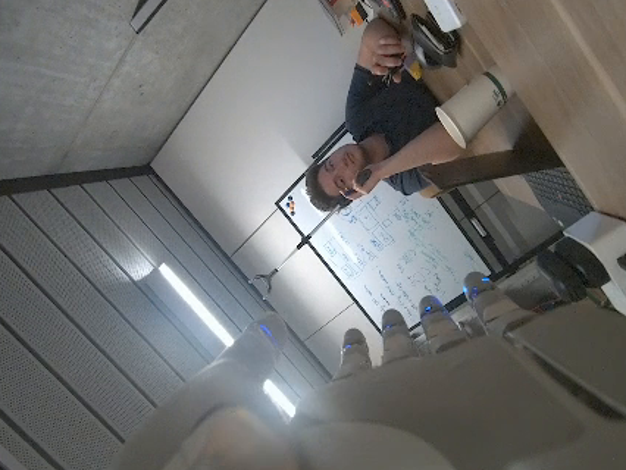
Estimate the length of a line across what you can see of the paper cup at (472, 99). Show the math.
Physical size ≈ 6.6 cm
Edge pixels: (463, 88), (488, 119)
Apparent size = √((488 − 463)² + (119 − 88)²) = 40 px
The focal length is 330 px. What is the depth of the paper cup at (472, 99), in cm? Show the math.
Depth = focal length × physical size ÷ apparent size = 330 × 6.6 ÷ 40 = 54.5 cm
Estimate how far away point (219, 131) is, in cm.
237.8
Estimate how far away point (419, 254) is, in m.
2.080
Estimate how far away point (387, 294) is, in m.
2.216
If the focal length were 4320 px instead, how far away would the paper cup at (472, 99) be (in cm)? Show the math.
Depth = focal length × physical size ÷ apparent size = 4320 × 6.6 ÷ 40 = 712.8 cm
